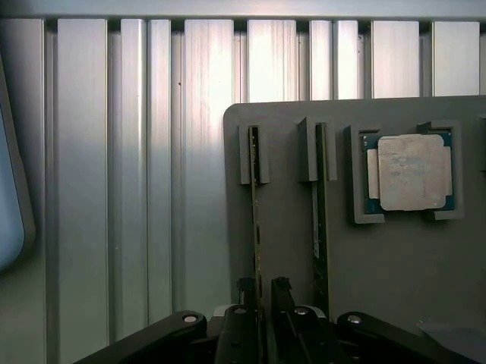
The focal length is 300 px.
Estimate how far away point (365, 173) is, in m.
0.17
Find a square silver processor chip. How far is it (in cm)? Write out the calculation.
Location: (414, 164)
Opposite edges: (413, 134), (413, 210)
Span in pixels = 210 - 134 = 76 px
Real span ≈ 4.3 cm
Depth = focal length · real span / span in pixels = 300 · 4.3 / 76 = 17.0 cm
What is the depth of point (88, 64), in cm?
19.0
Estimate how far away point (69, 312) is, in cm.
18.9
